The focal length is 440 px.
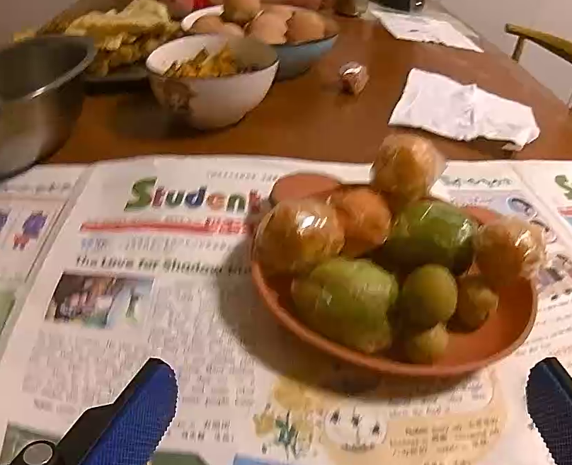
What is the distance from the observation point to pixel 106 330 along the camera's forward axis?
0.692 feet

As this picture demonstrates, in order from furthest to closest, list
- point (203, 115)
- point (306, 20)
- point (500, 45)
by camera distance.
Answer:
point (500, 45) > point (306, 20) > point (203, 115)

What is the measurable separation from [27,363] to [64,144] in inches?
8.63

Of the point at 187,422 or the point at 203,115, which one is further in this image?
the point at 203,115

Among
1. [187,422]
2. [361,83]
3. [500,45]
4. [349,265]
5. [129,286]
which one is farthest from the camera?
[500,45]

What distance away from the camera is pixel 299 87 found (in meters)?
0.45

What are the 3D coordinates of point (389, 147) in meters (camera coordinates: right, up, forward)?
(0.059, 0.050, 0.246)

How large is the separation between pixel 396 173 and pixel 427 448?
149mm

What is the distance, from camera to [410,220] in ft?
0.78

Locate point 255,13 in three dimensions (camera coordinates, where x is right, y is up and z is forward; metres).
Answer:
(-0.043, 0.255, 0.465)

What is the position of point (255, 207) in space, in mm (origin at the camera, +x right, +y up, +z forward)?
(-20, 17, 286)

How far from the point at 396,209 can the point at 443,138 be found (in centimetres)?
18.4

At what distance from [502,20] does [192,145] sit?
4.470 feet

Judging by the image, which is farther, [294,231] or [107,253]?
[107,253]

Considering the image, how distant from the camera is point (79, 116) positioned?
382 millimetres

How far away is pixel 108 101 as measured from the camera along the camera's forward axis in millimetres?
407

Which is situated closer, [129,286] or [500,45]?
[129,286]

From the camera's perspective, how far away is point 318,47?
17.10 inches

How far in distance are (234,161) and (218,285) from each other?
11.1 centimetres

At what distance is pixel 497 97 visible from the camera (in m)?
0.50

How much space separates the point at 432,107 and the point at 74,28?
41.7cm

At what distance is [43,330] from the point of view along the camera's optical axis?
206 mm

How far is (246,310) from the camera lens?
0.23 metres
